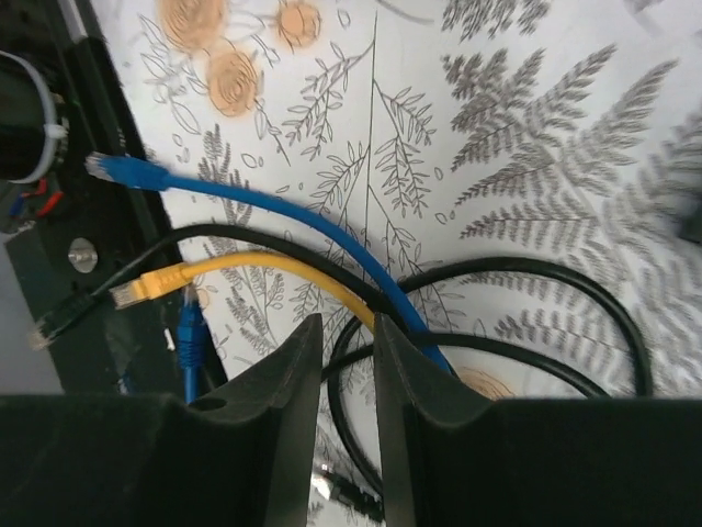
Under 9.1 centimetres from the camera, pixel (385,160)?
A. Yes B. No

B

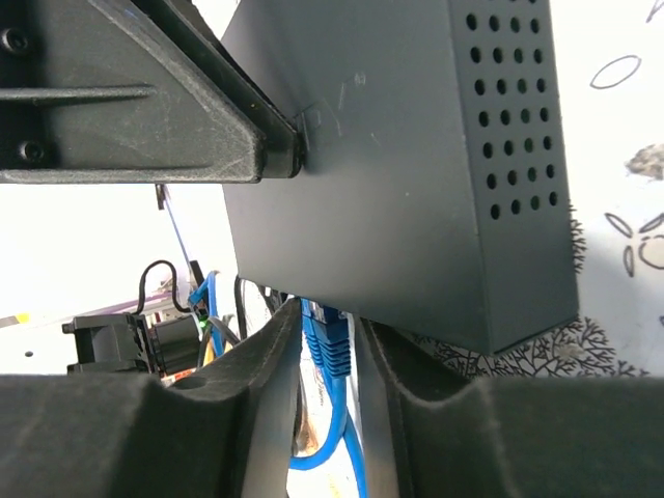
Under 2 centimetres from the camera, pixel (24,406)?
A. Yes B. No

B

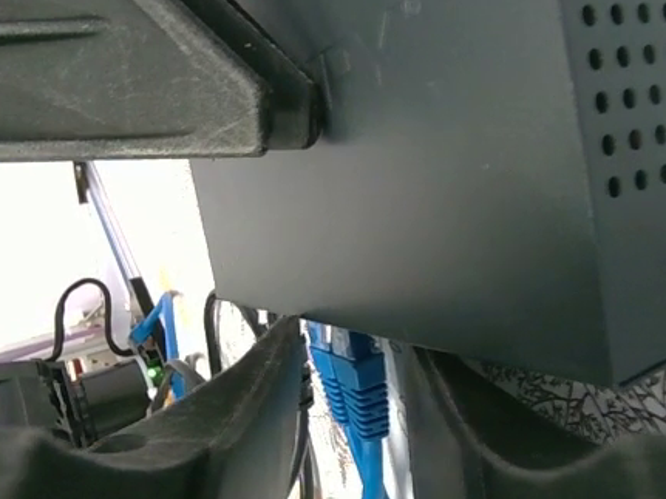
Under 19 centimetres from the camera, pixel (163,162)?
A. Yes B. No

B

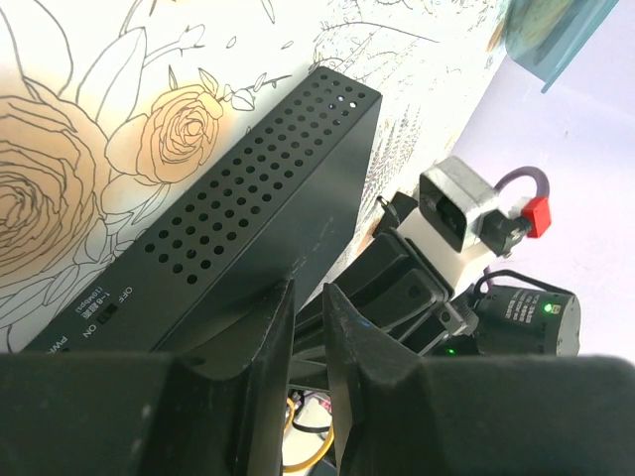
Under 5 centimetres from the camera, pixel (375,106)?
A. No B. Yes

A

